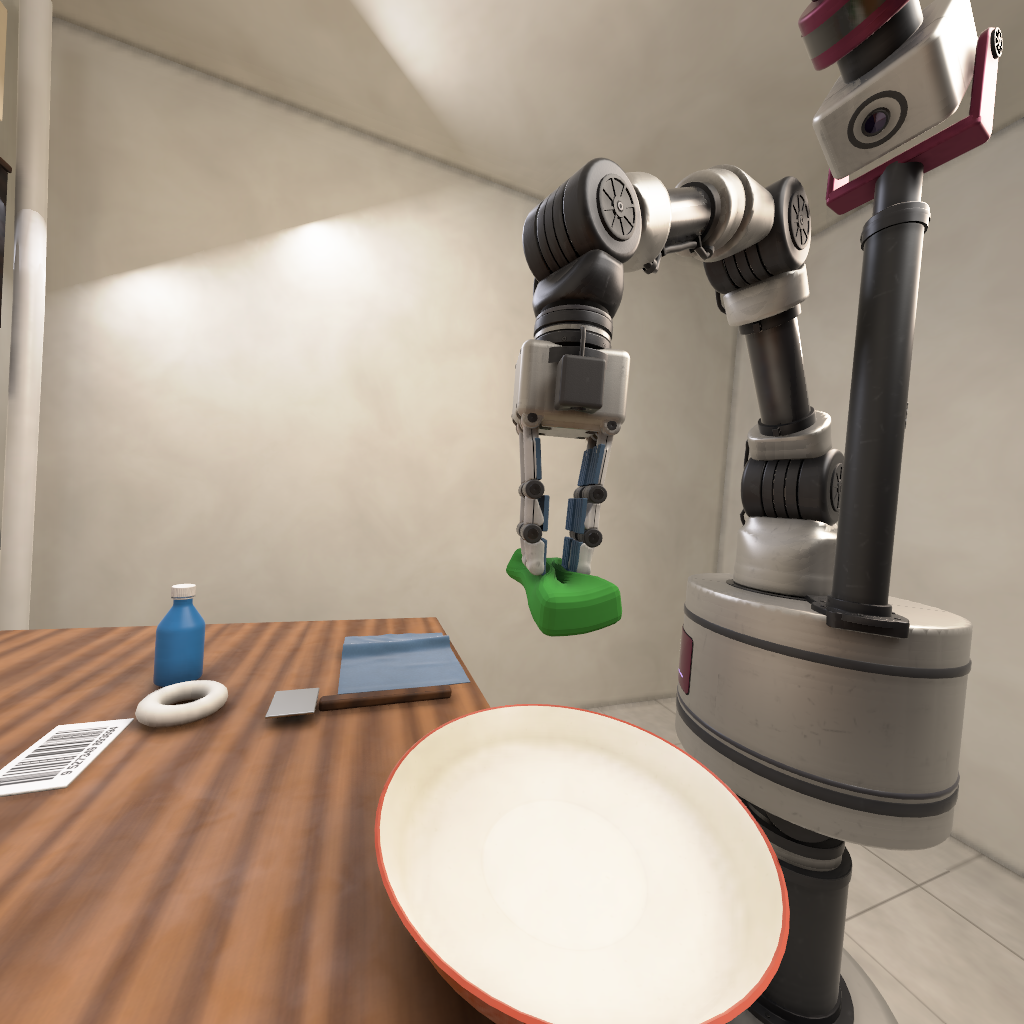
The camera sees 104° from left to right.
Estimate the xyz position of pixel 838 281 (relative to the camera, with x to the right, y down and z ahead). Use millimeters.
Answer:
(1592, -1124, 1947)

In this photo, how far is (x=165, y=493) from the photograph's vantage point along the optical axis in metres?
1.50

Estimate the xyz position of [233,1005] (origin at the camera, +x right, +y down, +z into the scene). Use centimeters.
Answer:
(-15.8, 28.1, 22.7)

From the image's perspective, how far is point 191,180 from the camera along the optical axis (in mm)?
1482

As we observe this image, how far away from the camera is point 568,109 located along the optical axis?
1512 millimetres

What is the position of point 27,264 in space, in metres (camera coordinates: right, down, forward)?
(-1.464, -0.748, 1.206)

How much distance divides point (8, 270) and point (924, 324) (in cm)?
331.5

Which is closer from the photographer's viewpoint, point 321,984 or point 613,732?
point 321,984

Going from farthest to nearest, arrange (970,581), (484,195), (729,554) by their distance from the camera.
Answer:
1. (729,554)
2. (484,195)
3. (970,581)

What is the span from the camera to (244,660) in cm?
67.0

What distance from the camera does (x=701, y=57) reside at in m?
1.31

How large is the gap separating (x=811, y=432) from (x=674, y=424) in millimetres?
1894

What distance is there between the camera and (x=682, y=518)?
2381 millimetres

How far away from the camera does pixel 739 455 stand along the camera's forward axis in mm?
2399

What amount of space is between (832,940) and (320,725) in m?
0.76

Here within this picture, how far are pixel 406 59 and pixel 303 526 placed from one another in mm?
1726

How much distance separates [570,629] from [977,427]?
2107mm

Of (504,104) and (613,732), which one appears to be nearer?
(613,732)

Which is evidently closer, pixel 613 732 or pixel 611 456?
pixel 613 732

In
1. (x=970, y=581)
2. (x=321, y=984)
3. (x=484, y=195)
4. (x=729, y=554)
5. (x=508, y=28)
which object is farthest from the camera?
(x=729, y=554)

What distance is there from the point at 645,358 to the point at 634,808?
7.431ft

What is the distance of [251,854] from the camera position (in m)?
0.32

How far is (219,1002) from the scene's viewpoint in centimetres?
22.8
